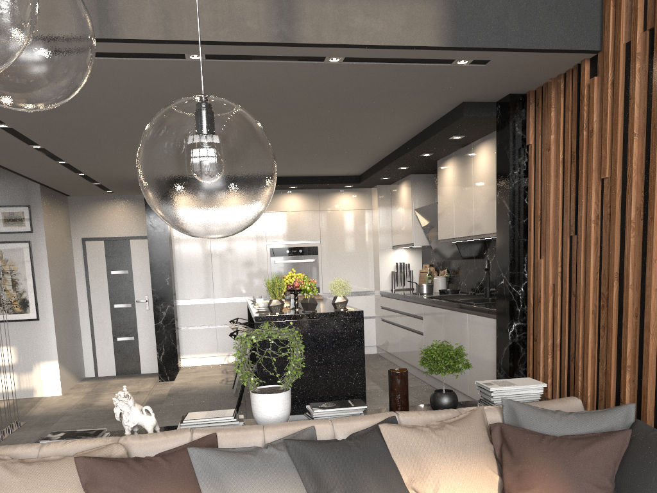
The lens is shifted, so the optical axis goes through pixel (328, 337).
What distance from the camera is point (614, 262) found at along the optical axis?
3.06 metres

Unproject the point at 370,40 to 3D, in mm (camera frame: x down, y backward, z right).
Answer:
(-1514, -2863, 214)

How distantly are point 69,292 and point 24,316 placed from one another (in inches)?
37.0

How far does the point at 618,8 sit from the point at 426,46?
3.30 ft

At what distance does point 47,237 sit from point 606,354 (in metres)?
6.53

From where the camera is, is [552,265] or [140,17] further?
[552,265]

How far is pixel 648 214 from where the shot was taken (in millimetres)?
2766

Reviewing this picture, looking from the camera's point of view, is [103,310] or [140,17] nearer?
[140,17]

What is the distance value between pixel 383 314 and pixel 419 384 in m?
1.76

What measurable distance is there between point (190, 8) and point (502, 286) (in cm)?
267

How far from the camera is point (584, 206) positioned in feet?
10.8

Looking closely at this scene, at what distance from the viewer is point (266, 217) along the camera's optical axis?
7516mm

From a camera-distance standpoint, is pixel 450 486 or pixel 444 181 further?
pixel 444 181

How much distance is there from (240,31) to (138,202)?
5.97m

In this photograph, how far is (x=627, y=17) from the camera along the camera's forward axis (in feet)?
9.45

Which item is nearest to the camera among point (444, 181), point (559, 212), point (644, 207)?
point (644, 207)

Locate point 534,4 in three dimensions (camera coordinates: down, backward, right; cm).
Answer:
(-177, -298, 109)

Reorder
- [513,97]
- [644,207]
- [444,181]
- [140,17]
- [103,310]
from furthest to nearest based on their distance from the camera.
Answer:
[103,310]
[444,181]
[513,97]
[644,207]
[140,17]

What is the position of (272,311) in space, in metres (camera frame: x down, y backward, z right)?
(-0.22, -4.66, -0.47)

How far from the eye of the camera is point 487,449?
8.30ft

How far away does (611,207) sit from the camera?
10.0 ft

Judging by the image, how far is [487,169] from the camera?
465cm

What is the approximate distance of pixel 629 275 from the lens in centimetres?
294
